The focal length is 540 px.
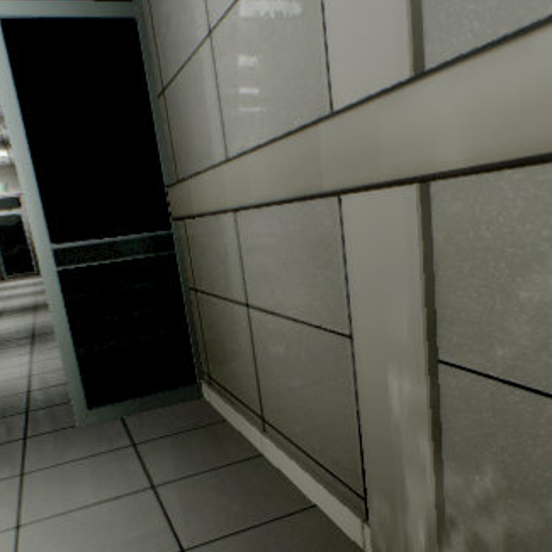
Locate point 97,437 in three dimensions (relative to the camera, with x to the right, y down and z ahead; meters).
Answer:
(-0.91, 0.83, 2.68)

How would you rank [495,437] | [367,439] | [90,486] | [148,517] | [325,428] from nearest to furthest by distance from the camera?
1. [495,437]
2. [367,439]
3. [325,428]
4. [148,517]
5. [90,486]

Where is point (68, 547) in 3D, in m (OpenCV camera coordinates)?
(-0.69, 0.91, 1.70)

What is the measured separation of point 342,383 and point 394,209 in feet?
1.89

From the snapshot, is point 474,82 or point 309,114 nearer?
point 474,82

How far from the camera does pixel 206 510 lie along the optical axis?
72.1 inches

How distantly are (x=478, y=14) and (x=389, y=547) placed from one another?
1203 millimetres

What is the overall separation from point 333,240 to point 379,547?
2.79ft

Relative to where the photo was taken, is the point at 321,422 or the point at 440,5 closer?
the point at 440,5

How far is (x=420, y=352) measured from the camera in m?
1.13

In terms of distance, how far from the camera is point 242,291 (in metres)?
2.21

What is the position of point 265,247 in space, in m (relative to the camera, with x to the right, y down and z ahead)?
(-0.03, -0.09, 1.90)

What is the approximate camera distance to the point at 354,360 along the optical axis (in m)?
1.44

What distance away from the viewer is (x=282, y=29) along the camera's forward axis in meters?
1.55

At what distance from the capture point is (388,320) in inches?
48.2

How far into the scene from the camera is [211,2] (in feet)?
6.62

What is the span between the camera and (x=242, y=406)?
2493 mm

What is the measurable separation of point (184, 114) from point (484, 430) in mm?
2006

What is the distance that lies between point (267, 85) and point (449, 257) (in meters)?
0.89

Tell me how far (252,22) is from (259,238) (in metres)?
0.64

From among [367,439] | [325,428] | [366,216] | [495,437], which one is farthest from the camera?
[325,428]

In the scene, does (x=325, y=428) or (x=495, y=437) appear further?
(x=325, y=428)

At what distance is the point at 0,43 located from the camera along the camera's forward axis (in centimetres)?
268
